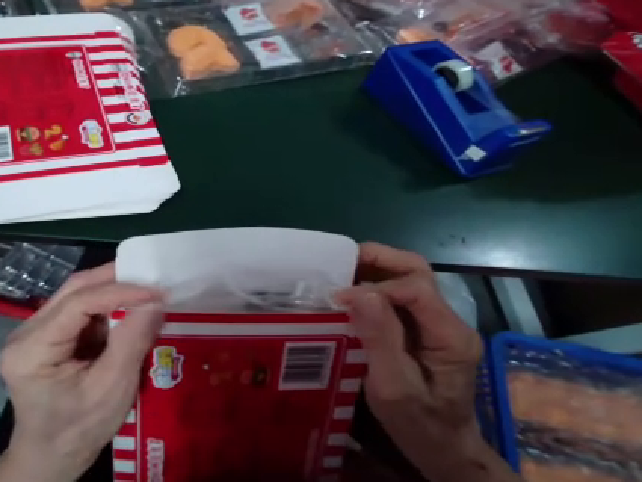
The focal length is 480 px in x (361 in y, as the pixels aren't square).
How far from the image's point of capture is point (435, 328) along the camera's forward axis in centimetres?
25.2

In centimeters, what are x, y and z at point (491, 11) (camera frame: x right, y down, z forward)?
(17.0, -29.7, 46.9)

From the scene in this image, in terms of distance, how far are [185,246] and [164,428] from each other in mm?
131

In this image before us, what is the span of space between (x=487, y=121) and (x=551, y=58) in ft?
0.741

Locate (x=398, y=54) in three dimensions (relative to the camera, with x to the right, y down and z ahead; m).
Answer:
(0.070, -0.210, 0.402)

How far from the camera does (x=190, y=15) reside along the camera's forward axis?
1.340ft

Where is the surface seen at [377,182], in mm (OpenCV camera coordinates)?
(53, -74, 478)

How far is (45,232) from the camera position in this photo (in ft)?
1.044

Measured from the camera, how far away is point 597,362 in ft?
3.260

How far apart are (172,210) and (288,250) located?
0.504 feet

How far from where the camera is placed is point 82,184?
0.296m

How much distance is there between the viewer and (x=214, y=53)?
400 mm

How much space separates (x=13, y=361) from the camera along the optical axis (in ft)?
0.671

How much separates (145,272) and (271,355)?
0.082 m

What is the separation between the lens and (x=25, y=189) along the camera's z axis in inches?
11.20

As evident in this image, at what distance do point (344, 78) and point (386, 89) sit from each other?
2.05 inches

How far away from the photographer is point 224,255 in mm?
259

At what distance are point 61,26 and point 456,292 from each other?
2.916ft
